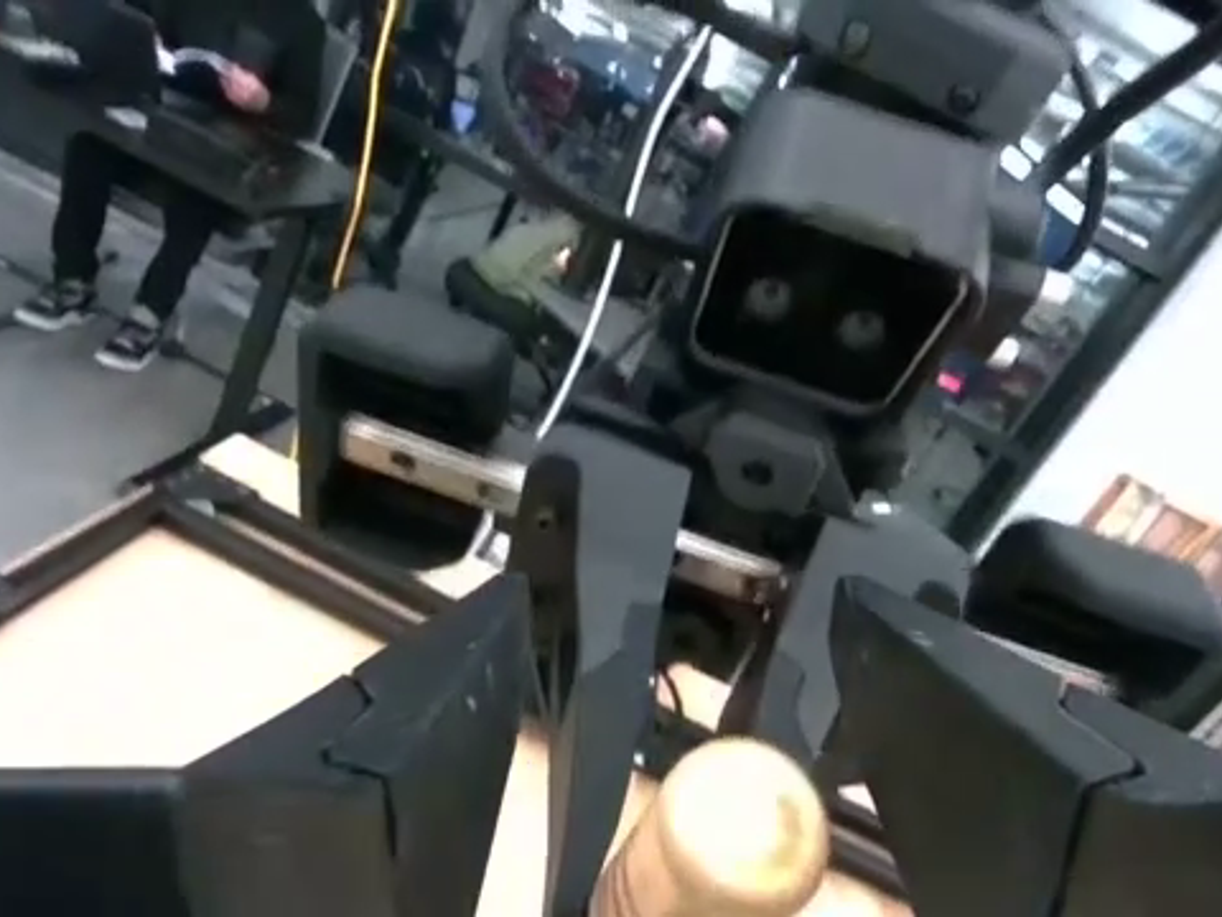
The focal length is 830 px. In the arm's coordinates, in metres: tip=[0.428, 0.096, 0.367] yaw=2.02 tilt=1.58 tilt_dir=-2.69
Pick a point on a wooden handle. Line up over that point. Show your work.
Wooden handle: pixel (726, 852)
Going straight down, the gripper lands at: (553, 809)
Offset right in the picture ≈ 0.002 m
Offset up in the picture ≈ -0.040 m
Picture right, in the arm's axes = (cos(yaw), sin(yaw)) = (cos(2.02), sin(2.02)) = (-0.434, 0.901)
Picture up, in the arm's axes = (-sin(yaw), cos(yaw)) = (-0.901, -0.434)
Move = offset right × picture right + offset up × picture up = 0.002 × (-0.434, 0.901) + (-0.040) × (-0.901, -0.434) = (0.035, 0.019) m
Target = tip + move = (0.428, 0.096) + (0.035, 0.019) = (0.463, 0.115) m
Distance to move = √(0.035² + 0.019²) = 0.040 m
Lined up before the move (within 0.02 m)? 0.040 ≥ 0.02, so no
